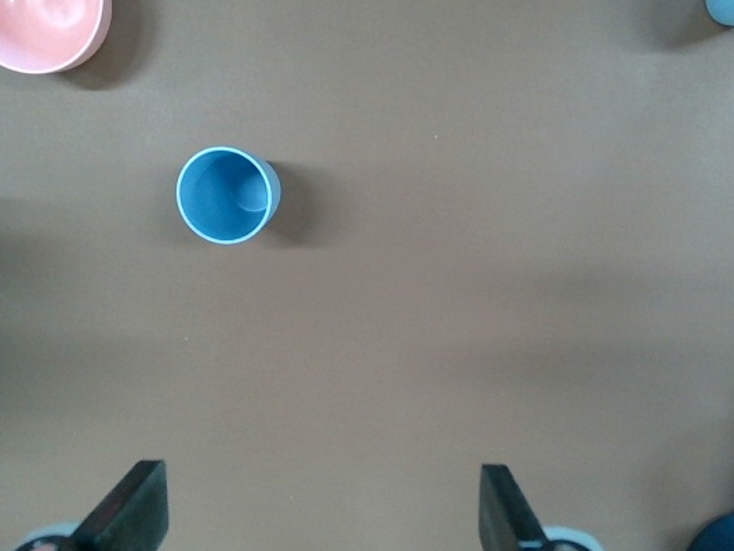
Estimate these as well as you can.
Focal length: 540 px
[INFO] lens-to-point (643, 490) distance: 601 mm.
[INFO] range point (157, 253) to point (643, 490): 598 mm.
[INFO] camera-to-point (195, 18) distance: 504 mm.
